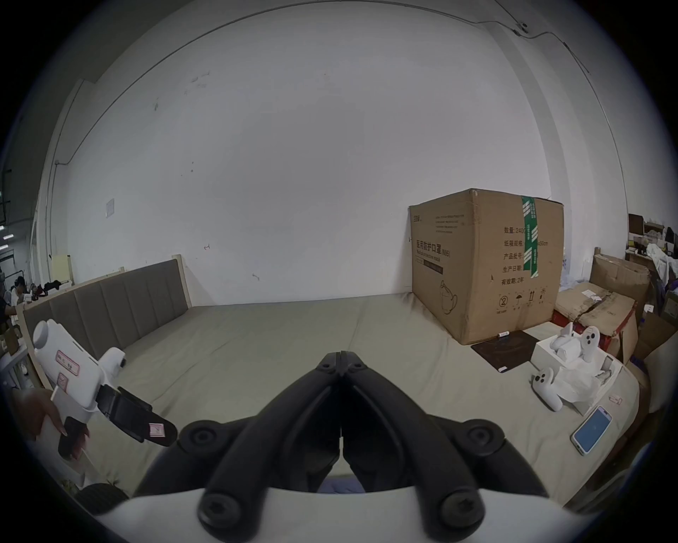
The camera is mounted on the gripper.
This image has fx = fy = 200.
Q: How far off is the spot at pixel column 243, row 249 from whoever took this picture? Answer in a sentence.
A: Seen from the camera, the spot at pixel column 243, row 249 lies at a depth of 112.0 cm.
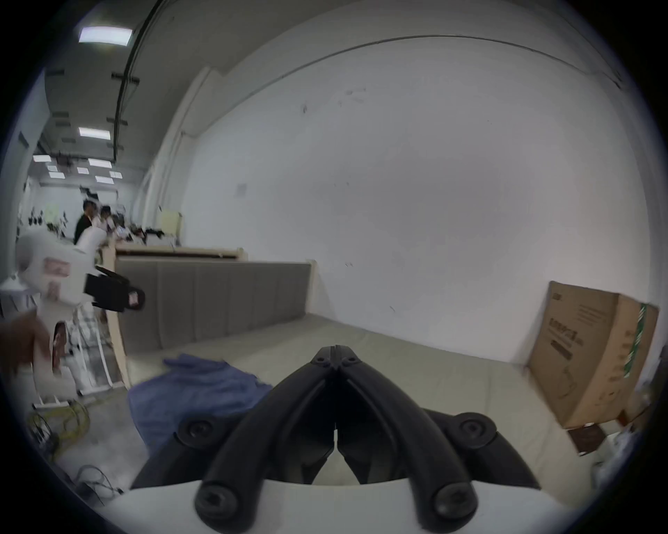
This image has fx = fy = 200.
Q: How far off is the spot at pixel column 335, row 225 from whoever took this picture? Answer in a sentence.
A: Seen from the camera, the spot at pixel column 335, row 225 lies at a depth of 131.9 cm.
